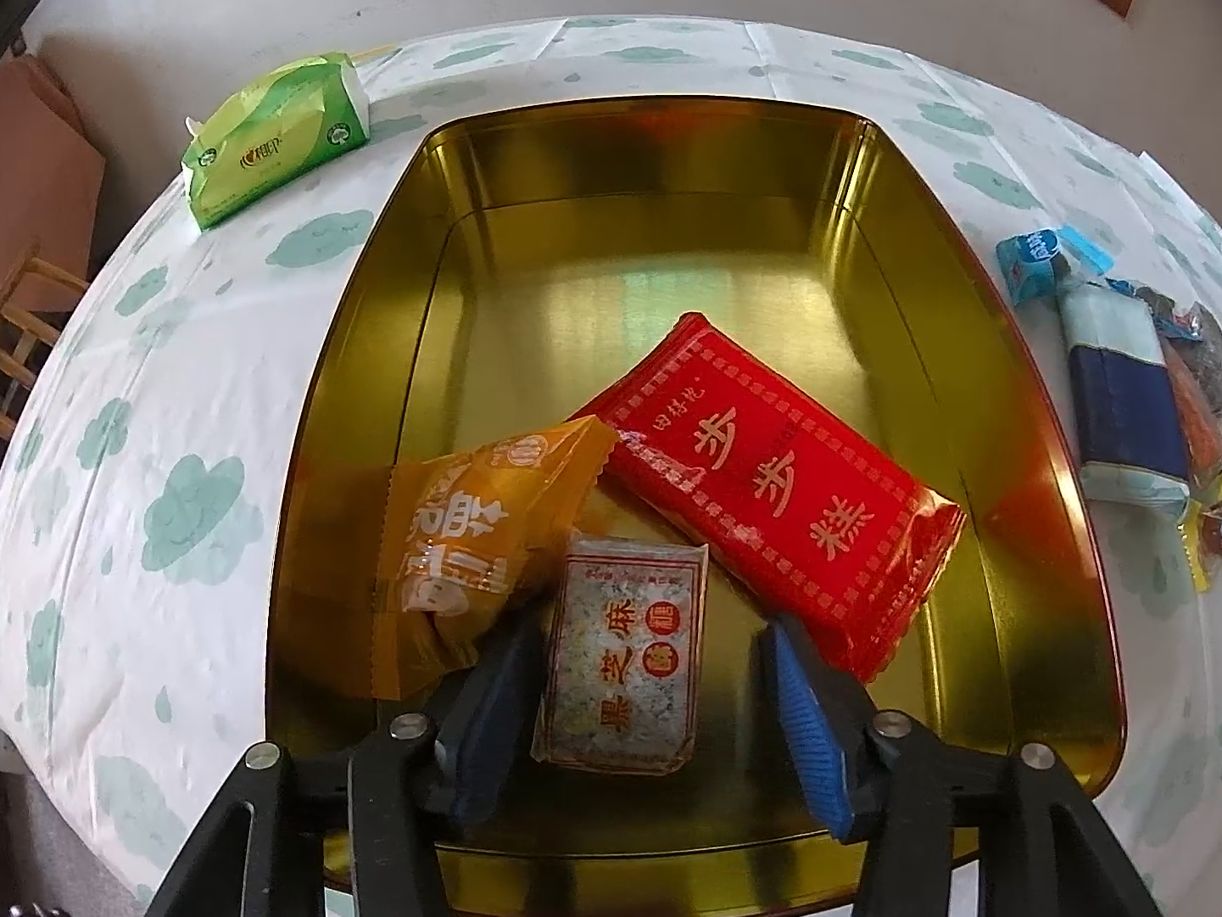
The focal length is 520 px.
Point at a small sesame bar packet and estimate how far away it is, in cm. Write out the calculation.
Position in the image: (623, 652)
Opposite edges: (550, 650), (699, 666)
Size in the image = √((699 − 550)² + (666 − 650)²) = 150 px
Actual size ≈ 3.1 cm
Distance = focal length × actual size / size in the image = 520 × 3.1 / 150 = 10.7 cm
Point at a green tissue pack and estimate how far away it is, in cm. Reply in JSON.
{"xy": [272, 136], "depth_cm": 20.1}
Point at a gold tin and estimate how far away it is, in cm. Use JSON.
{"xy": [1018, 388], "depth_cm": 11.0}
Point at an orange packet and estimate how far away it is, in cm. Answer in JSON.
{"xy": [477, 533], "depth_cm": 10.4}
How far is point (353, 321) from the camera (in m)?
0.117
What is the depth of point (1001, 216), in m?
0.213
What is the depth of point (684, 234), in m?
0.191
